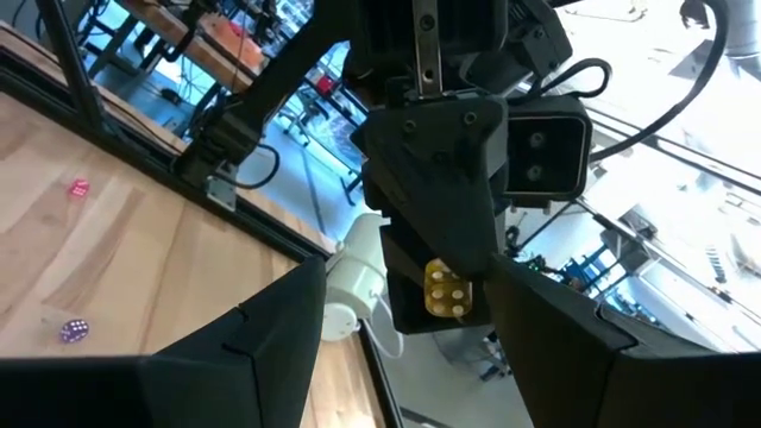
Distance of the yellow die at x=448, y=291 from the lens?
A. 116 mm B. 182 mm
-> A.
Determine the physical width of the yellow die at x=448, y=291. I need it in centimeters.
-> 1.4 cm
